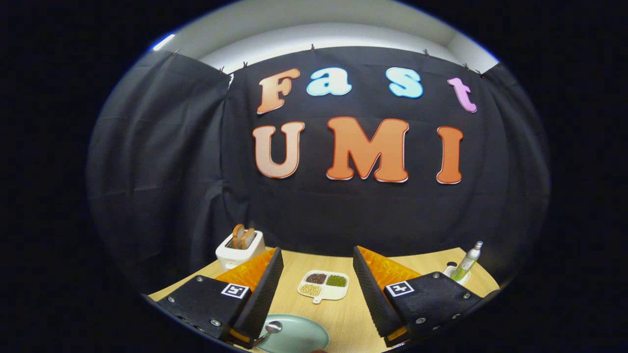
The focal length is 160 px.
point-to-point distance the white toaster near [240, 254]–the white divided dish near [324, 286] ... 302 mm
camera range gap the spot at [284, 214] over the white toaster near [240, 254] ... 465 mm
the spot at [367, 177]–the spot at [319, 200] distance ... 261 mm
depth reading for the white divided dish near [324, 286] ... 437 mm
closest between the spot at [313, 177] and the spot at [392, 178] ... the spot at [392, 178]
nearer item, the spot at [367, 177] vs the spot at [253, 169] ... the spot at [367, 177]
